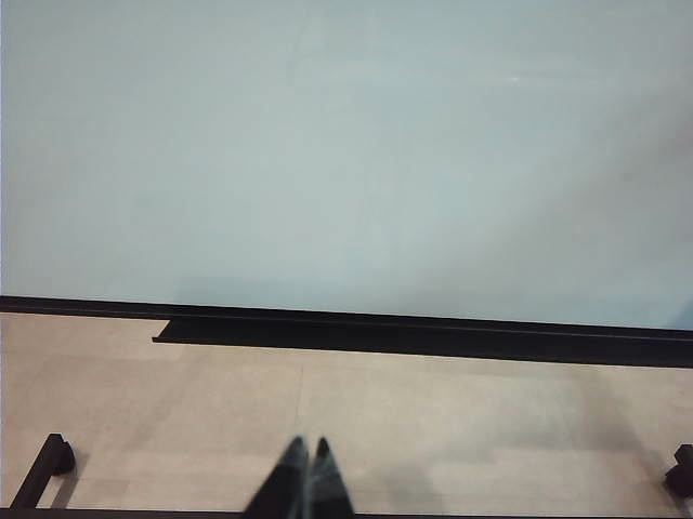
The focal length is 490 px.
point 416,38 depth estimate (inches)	18.5
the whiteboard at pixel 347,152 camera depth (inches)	21.0
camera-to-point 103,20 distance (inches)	18.5
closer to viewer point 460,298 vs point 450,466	point 450,466
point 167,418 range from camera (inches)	20.2
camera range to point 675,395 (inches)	22.2
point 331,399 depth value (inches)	21.3
